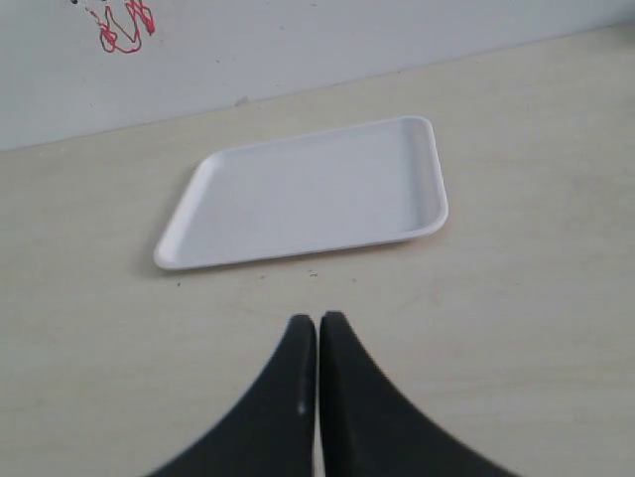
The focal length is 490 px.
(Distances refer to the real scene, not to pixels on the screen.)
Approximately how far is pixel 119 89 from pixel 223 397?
0.528m

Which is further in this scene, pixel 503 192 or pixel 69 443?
pixel 503 192

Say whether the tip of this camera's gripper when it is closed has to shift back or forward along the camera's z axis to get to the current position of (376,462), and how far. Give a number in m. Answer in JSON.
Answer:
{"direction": "back", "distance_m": 0.059}

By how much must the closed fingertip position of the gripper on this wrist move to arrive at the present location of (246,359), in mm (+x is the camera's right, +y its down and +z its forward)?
(-49, 62, 214)

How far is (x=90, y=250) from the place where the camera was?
49.0 centimetres

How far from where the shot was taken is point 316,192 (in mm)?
468

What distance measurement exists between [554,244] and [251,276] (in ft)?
0.747

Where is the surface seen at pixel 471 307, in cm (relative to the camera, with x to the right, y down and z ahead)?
(10.1, 5.8, 32.0)

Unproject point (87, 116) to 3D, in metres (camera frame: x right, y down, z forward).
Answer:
(-0.335, -0.150, 0.725)

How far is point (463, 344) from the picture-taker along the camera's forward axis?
11.83 inches

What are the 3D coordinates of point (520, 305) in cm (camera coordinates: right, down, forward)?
(12.9, 5.5, 31.2)

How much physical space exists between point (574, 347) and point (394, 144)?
10.76 inches

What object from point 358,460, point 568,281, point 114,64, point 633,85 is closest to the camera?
point 358,460

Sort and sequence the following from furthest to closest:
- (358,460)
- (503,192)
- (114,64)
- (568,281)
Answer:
(114,64), (503,192), (568,281), (358,460)

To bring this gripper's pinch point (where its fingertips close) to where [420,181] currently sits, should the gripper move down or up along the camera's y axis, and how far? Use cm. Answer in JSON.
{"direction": "up", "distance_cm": 6.7}

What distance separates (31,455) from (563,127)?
492 millimetres

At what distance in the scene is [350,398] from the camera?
7.9 centimetres

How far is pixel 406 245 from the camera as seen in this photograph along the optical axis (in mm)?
381

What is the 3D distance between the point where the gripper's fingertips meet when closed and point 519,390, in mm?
195

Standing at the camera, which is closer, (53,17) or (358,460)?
(358,460)

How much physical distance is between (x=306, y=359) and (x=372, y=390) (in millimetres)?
16

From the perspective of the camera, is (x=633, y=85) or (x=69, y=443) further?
(x=633, y=85)

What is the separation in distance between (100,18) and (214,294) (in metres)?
0.443

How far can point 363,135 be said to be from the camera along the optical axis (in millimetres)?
531

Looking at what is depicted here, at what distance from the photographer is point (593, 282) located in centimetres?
31.2

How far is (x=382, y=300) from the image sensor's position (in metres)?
0.344

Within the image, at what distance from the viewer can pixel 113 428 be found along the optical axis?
1.047 feet
